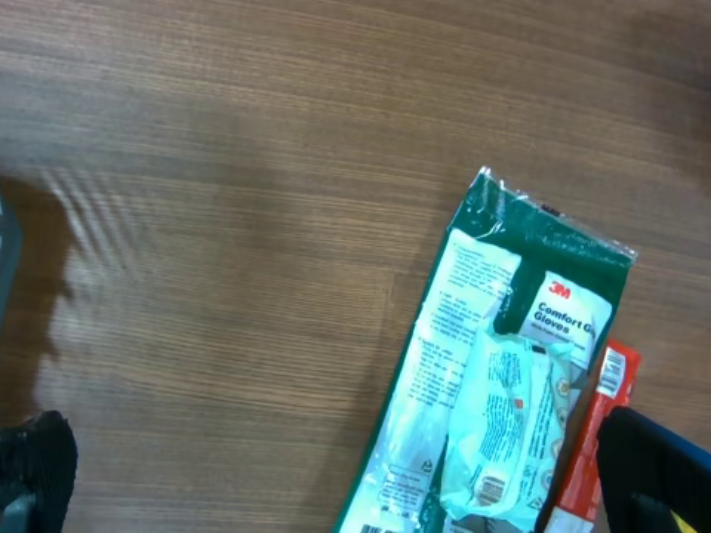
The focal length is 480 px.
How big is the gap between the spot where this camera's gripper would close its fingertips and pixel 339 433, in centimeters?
23.0

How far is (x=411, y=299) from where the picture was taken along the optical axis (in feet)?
1.07

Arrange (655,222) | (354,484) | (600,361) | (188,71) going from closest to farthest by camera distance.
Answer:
(354,484) → (188,71) → (600,361) → (655,222)

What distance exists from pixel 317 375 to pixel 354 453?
0.186ft

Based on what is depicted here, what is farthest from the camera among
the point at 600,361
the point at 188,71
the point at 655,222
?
the point at 655,222

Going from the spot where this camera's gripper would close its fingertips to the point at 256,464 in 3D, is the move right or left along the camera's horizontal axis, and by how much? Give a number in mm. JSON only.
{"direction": "left", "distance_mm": 60}

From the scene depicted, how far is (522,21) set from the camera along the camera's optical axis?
360 mm

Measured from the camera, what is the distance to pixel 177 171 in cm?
30.9

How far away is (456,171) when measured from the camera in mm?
341

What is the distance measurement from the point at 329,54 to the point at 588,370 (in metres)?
0.28

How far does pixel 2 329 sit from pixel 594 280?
0.39m

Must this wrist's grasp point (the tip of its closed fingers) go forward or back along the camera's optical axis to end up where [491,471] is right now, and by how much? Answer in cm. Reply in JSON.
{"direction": "forward", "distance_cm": 18.8}

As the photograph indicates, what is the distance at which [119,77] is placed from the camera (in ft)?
1.01

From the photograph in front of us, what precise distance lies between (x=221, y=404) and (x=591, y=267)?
0.882ft

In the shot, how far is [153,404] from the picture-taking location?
29.5cm

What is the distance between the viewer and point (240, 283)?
1.016ft

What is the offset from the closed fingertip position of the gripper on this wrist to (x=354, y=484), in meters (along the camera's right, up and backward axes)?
(0.002, -0.099, -0.197)

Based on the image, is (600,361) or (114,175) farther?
(600,361)

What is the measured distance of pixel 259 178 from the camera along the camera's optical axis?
31.7 cm

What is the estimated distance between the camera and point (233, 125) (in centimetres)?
31.7

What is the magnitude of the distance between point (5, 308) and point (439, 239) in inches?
10.94

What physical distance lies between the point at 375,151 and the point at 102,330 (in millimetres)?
211

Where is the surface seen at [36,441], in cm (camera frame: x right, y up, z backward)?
(-5.2, -2.9, -7.6)

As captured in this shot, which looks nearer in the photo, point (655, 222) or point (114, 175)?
point (114, 175)

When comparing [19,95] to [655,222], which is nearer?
[19,95]

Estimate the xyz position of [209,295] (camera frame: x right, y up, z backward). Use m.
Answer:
(-0.093, -0.018, -0.306)

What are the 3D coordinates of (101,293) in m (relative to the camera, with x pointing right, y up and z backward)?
(-0.158, -0.017, -0.295)
